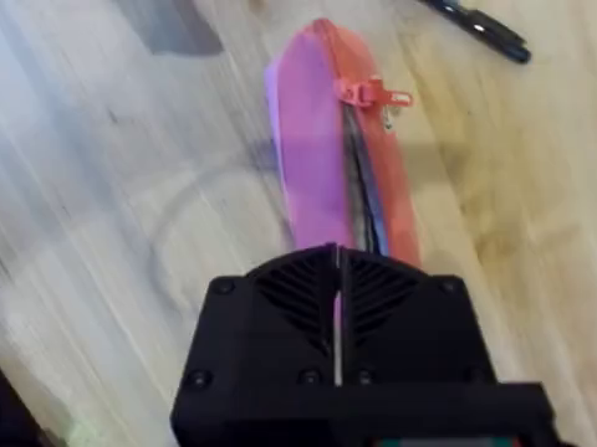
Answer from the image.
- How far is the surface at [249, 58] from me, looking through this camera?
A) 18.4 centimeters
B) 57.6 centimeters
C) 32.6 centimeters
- C) 32.6 centimeters
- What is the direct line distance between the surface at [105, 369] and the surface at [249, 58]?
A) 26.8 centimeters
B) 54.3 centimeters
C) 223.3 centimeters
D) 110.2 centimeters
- A) 26.8 centimeters
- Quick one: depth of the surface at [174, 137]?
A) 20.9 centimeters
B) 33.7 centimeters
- B) 33.7 centimeters
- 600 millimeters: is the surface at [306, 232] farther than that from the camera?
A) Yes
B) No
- B) No
